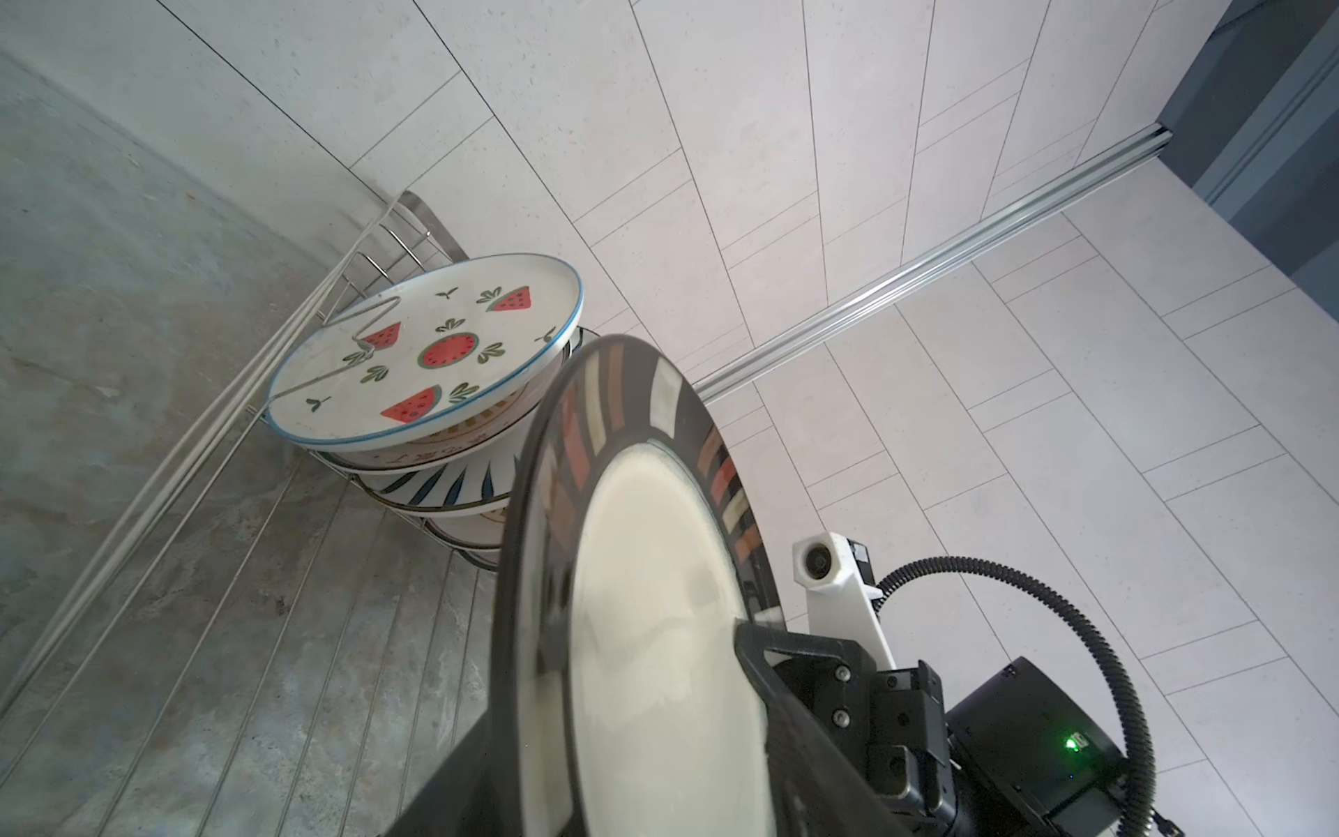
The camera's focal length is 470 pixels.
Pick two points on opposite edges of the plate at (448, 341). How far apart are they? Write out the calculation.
True span ≈ 20.0 cm
Edge pixels: (268, 415), (582, 293)
Span in pixels = √((582 − 268)² + (415 − 293)²) = 337 px
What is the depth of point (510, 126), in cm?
40.2
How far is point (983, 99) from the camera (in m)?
0.538
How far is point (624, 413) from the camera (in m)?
0.142
